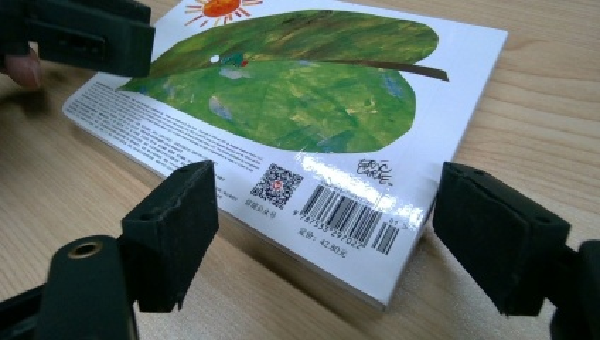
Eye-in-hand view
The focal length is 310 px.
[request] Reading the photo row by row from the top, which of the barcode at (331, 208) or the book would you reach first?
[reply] The book
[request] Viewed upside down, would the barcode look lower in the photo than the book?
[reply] No
